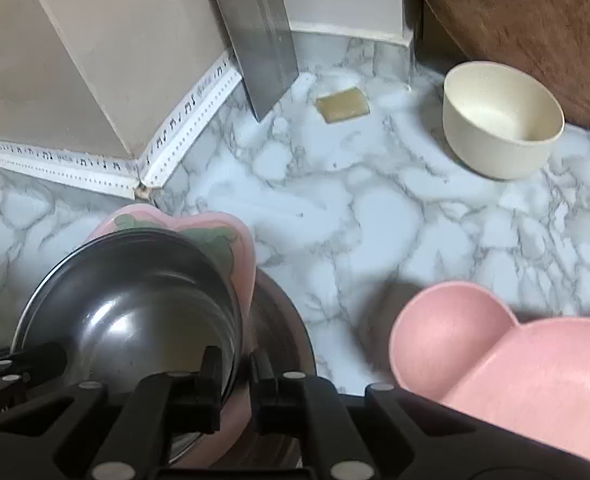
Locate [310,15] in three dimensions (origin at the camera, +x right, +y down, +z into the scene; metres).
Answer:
(0.023, -0.234, 0.378)

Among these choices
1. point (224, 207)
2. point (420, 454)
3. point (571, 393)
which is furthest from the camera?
point (224, 207)

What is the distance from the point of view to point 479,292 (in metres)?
0.202

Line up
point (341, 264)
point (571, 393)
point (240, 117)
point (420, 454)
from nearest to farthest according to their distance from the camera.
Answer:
point (420, 454), point (571, 393), point (341, 264), point (240, 117)

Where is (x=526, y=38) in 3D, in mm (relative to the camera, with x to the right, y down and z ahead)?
(222, -187, 300)

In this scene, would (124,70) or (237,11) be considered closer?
(124,70)

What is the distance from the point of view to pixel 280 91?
15.95 inches

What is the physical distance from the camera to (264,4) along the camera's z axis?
13.11 inches

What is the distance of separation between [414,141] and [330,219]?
0.384 feet

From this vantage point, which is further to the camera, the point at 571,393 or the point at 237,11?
the point at 237,11

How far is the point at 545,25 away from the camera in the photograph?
0.278 meters

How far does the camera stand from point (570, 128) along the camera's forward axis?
13.82 inches

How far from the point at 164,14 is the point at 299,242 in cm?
20.1

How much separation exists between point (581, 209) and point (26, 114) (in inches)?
19.04

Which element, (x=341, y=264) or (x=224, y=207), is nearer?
(x=341, y=264)

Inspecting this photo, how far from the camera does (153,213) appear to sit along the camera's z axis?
196 mm

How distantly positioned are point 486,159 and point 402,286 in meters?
0.130

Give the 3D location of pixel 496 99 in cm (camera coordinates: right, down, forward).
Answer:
(20.0, -13.6, 34.4)

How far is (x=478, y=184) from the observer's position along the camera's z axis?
322 mm

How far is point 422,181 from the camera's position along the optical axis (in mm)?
329

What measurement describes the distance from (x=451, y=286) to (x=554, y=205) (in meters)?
0.185

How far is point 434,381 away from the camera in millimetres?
202

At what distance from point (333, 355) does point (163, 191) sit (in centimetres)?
17.0
